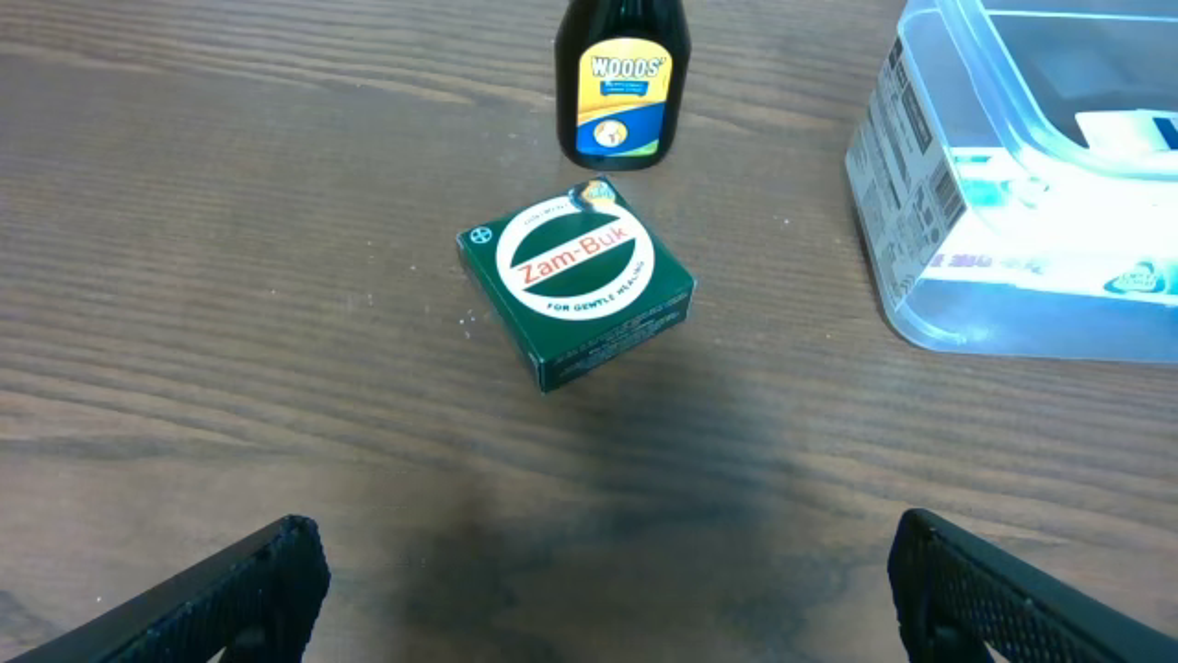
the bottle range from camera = 21.9 cm
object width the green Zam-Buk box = 6.3 cm
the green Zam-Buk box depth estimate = 20.9 cm
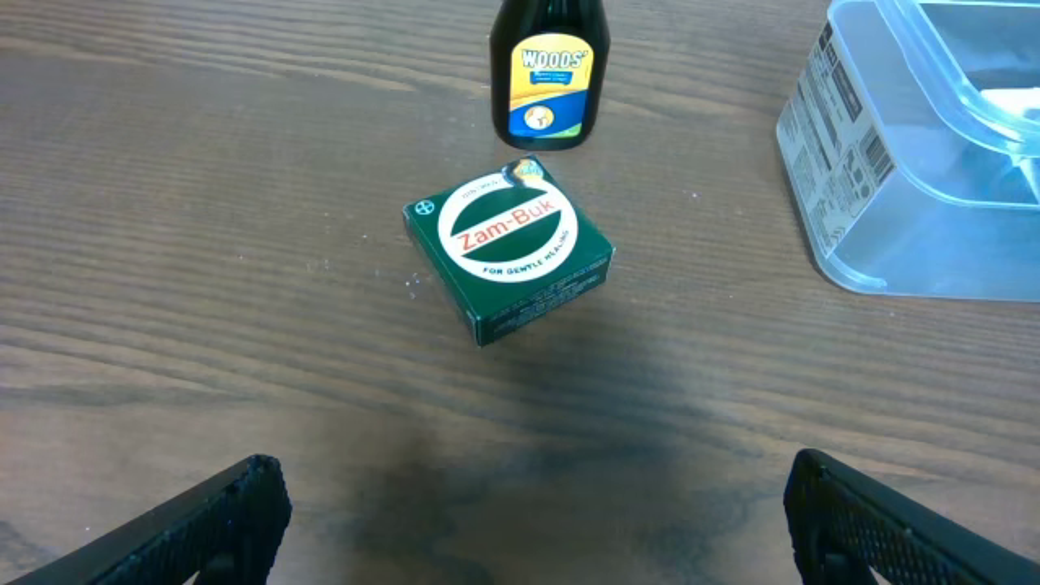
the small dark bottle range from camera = 21.9 cm
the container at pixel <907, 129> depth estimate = 18.4 cm
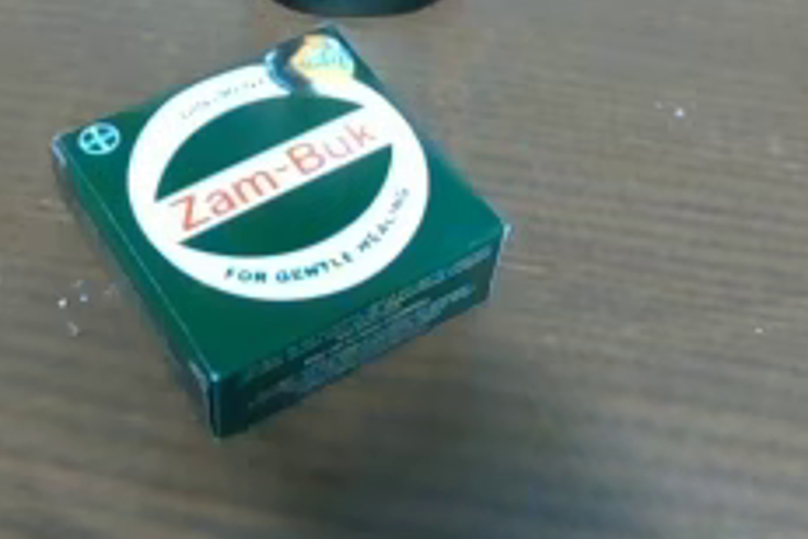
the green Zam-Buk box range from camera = 21.0 cm
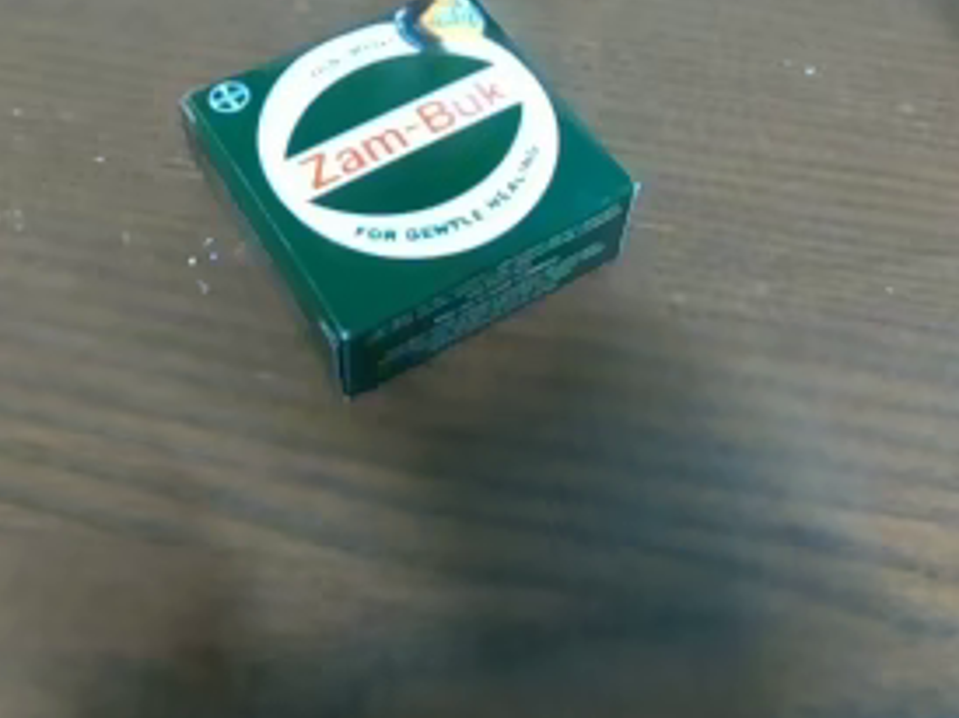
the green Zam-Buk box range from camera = 20.9 cm
